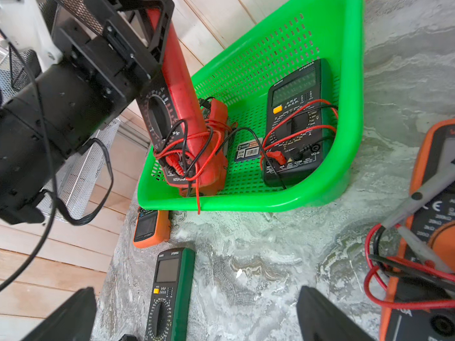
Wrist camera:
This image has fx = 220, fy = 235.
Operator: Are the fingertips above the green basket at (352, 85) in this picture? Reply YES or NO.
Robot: NO
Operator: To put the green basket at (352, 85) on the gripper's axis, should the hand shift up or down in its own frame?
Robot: up
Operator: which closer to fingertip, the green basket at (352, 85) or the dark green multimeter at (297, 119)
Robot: the green basket
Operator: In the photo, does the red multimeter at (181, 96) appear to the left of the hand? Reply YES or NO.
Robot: YES
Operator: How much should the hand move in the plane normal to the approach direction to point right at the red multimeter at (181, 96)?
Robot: left by 0.019 m and up by 0.056 m
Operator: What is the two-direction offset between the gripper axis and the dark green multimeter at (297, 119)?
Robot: right by 0.124 m and up by 0.026 m
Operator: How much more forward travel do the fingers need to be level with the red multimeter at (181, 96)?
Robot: 0.178 m
